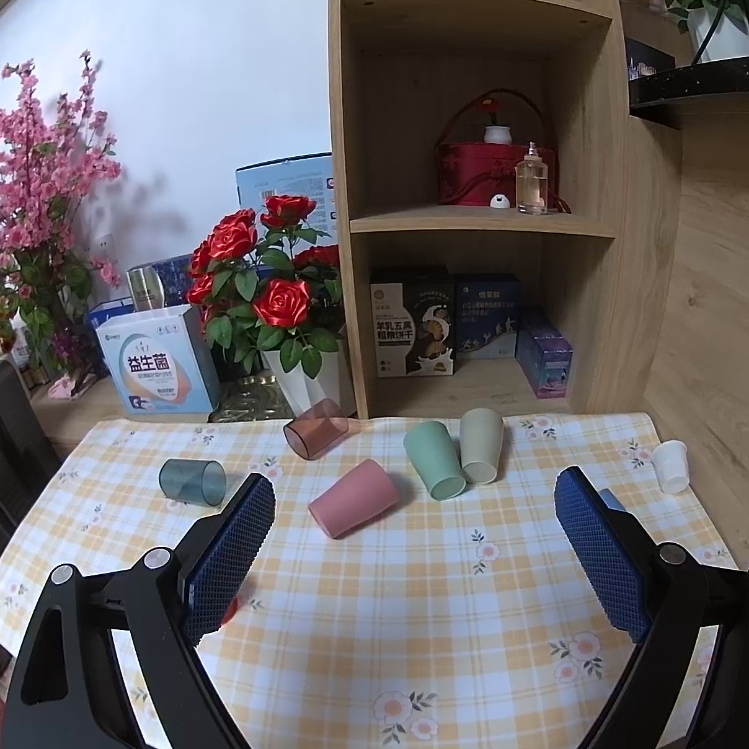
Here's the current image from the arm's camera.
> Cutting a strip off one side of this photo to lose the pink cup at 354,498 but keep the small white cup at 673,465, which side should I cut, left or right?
left
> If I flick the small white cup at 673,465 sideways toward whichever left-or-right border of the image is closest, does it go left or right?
right
